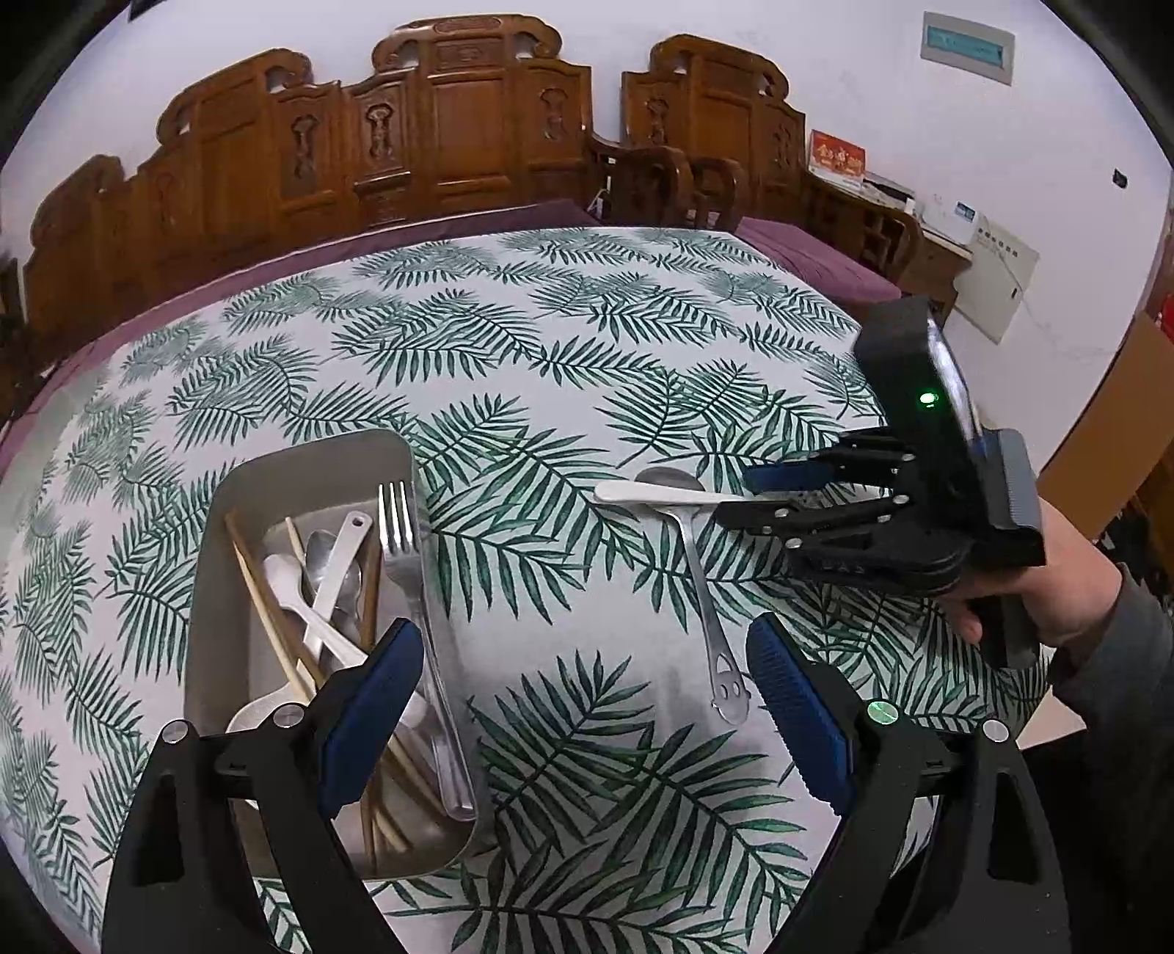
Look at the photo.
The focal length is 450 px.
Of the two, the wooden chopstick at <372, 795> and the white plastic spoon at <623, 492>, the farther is the white plastic spoon.
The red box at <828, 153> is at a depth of 44.9 inches.
